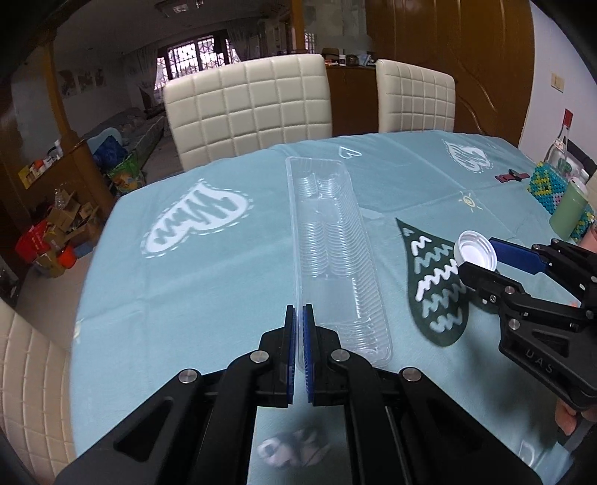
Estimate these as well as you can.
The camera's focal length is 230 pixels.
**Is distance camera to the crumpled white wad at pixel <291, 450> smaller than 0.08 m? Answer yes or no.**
no

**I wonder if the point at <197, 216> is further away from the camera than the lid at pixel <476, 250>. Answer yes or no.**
yes

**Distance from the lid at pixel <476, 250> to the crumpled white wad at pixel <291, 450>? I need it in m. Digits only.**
0.207

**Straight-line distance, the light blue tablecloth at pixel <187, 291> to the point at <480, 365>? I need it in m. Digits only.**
0.296

